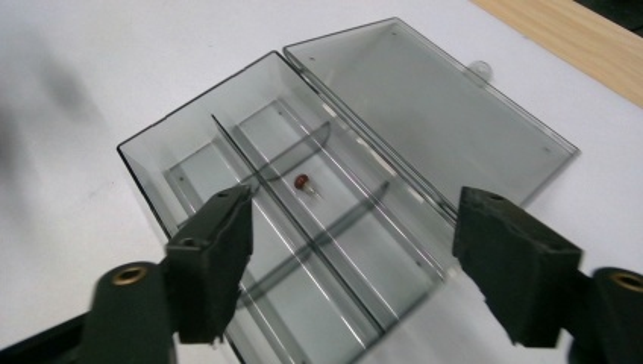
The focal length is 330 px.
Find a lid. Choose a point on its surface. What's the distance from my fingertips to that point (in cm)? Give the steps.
Where the fingertips would meet: pixel (347, 201), depth ≈ 11.2 cm
Lid: pixel (461, 138), depth ≈ 24.0 cm
Forward = object depth - fingertip depth = 24.0 - 11.2 = 12.8 cm
Right of the fingertips ≈ 9.4 cm
Down from the fingertips ≈ -3.8 cm
Straight-line distance = √(forward² + right² + down²) = √(12.8² + 9.4² + (-3.8)²) = 16.3 cm
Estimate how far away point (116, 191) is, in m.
0.245
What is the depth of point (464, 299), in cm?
19.4
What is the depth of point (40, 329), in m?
0.207
